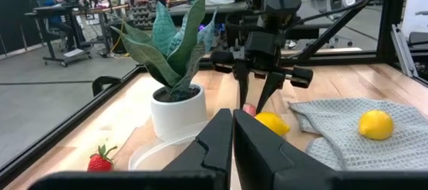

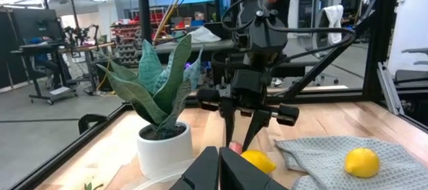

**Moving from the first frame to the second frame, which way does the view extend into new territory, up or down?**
up

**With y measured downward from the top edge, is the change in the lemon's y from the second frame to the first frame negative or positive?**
negative

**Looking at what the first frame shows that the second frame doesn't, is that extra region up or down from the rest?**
down

